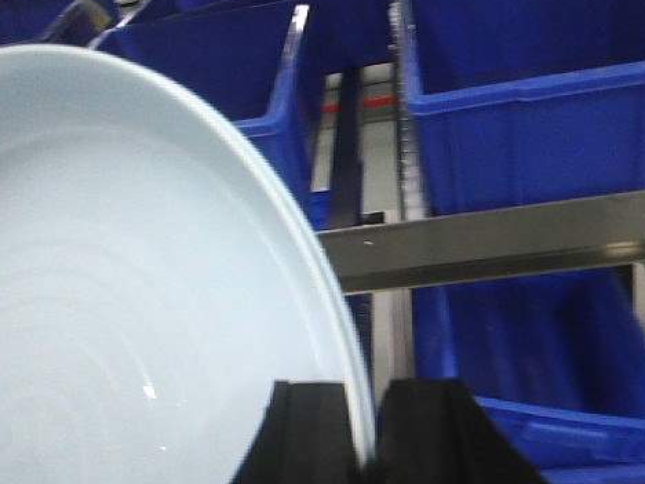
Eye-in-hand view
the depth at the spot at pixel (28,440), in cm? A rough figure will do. Estimated at 17 centimetres.
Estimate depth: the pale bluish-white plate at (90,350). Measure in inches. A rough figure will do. Roughly 7 inches from the viewpoint.
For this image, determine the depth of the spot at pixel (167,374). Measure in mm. Roughly 159 millimetres.
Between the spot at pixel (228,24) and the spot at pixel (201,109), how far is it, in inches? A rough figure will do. roughly 40 inches
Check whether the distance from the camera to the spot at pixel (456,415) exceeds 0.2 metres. No.
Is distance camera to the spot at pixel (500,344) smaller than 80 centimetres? No.
